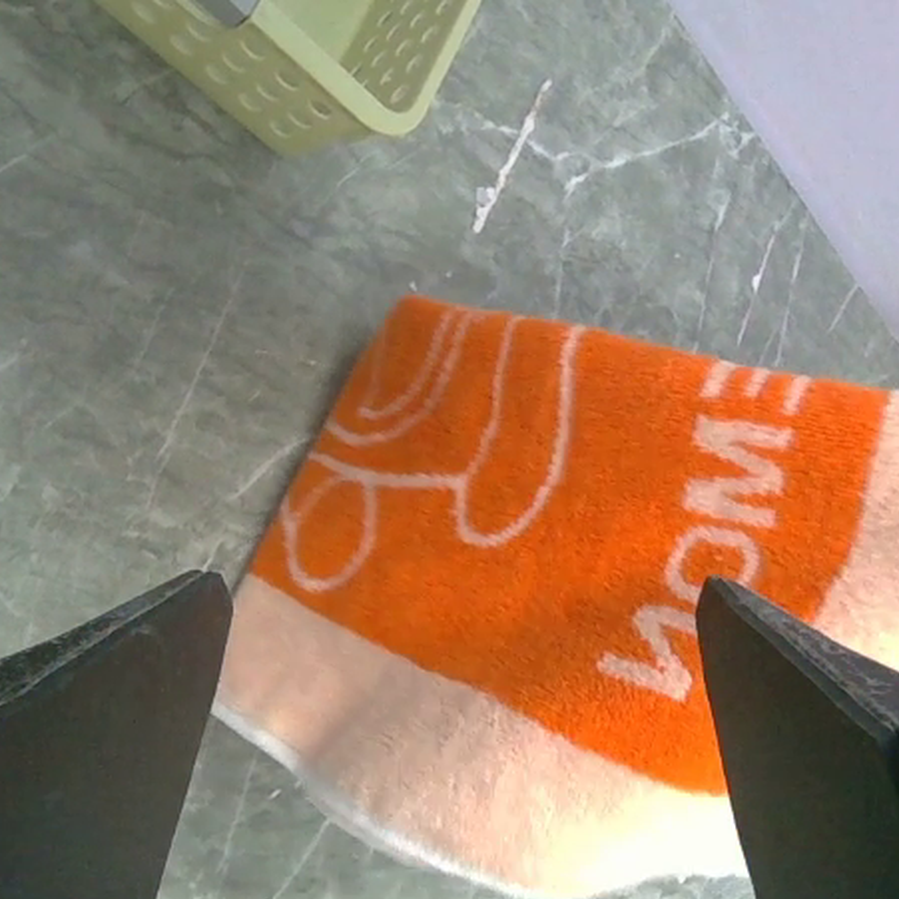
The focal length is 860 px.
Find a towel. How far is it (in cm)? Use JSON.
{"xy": [587, 537], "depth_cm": 25.8}
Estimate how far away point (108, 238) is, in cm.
31.4
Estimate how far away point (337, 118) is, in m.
0.310
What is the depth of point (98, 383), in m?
0.313
